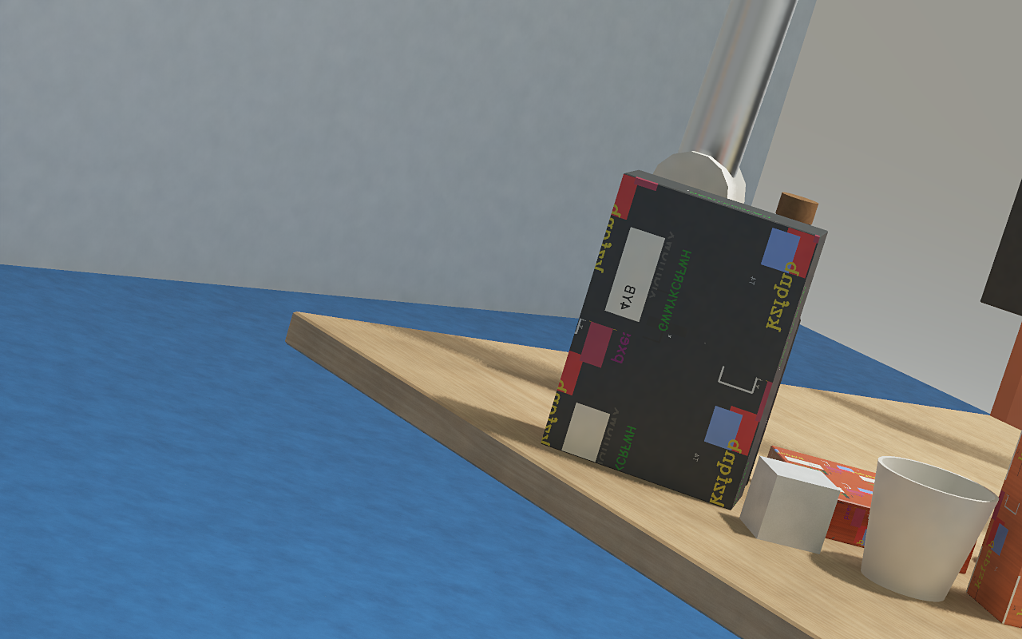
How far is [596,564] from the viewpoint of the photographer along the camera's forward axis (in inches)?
165.79

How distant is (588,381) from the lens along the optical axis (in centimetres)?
174.5

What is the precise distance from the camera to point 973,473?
7.143ft

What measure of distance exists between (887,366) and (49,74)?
11.499 ft

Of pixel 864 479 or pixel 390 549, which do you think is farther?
pixel 390 549

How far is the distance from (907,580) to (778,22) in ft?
1.703

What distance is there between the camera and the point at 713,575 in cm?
153.9

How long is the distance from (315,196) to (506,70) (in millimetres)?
702

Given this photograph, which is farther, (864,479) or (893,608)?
(864,479)

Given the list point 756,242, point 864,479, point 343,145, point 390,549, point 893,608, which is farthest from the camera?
point 343,145

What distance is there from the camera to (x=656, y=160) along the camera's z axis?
680.3 cm

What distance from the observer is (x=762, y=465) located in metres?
1.695

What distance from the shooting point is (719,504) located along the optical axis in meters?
1.731

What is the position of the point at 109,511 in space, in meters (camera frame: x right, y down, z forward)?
(-0.640, 0.306, 3.665)

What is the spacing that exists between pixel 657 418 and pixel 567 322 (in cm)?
492.7

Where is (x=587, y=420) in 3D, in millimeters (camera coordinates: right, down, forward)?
(58, 77, 1749)

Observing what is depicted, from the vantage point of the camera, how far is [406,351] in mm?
1949
